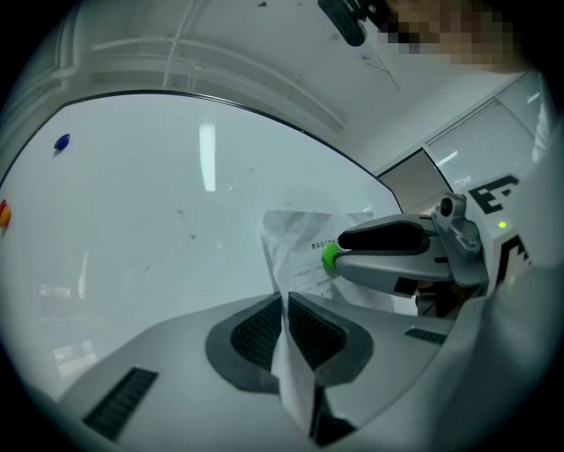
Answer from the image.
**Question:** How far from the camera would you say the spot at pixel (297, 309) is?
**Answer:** I'd estimate 0.092 metres.

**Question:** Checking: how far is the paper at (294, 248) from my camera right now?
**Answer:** It's 0.136 metres away.

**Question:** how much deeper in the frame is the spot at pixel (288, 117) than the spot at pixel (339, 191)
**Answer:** Roughly 1.341 metres.

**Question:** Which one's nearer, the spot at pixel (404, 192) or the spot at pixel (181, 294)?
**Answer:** It looks like the spot at pixel (181, 294) is nearer.

